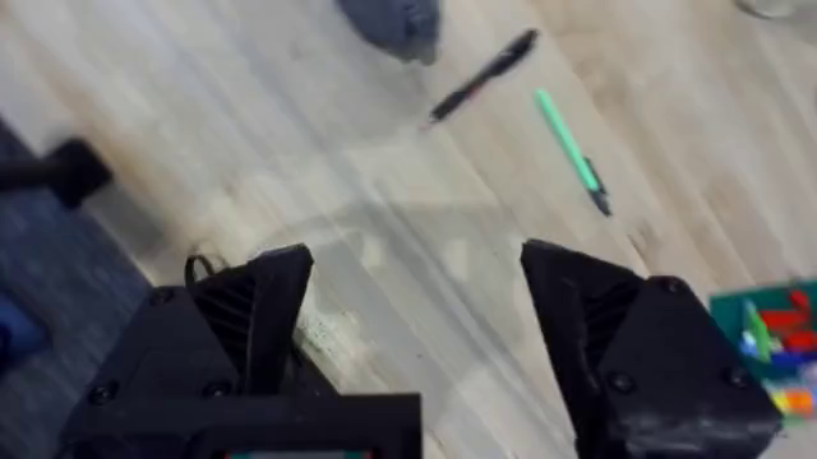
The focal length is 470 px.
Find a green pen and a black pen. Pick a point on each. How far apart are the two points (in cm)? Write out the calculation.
Green pen: pixel (589, 177), depth ≈ 46.5 cm
Black pen: pixel (520, 46), depth ≈ 44.3 cm
Gap in the image plane ≈ 14.3 cm
Depth gap = 46.5 - 44.3 = 2.2 cm
Total distance = sqrt(gap in the image plane^2 + depth gap^2) = sqrt(14.3^2 + 2.2^2) = 14.5 cm
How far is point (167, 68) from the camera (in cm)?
41.6
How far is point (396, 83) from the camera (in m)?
0.441
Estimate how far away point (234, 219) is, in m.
0.438
